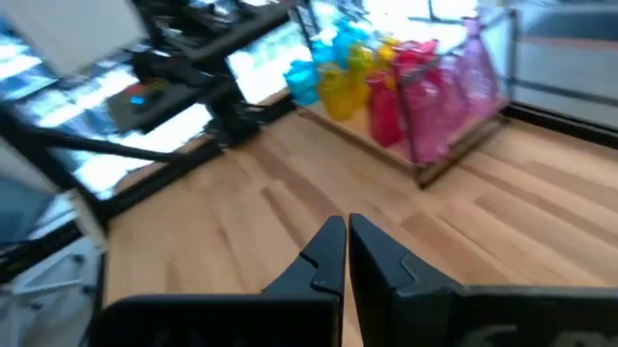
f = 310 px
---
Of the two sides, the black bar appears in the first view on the left.
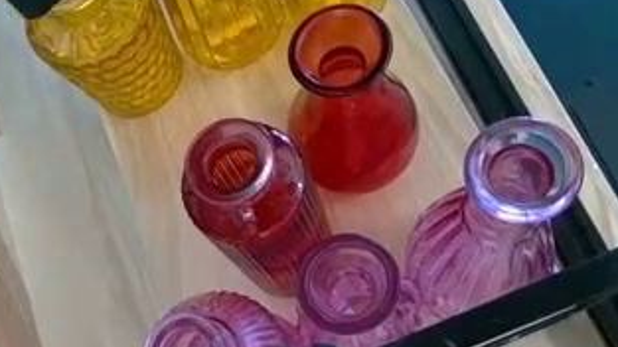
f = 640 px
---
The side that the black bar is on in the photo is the right.
